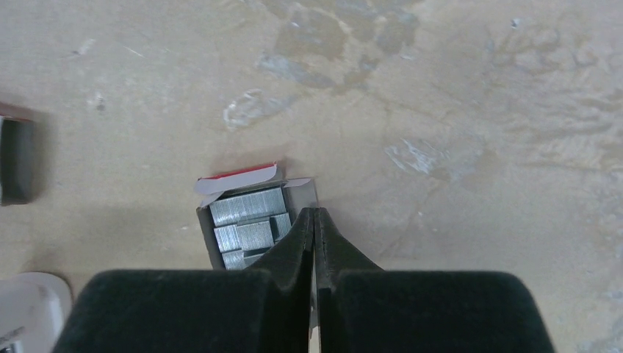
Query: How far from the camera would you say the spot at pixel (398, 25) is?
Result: 0.134 meters
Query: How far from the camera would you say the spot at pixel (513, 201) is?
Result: 0.160 meters
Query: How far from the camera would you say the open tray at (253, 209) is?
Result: 0.143 meters
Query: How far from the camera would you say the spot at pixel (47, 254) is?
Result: 0.150 meters
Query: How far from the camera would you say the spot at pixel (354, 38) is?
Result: 0.134 meters
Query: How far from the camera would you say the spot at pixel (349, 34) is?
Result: 0.134 meters
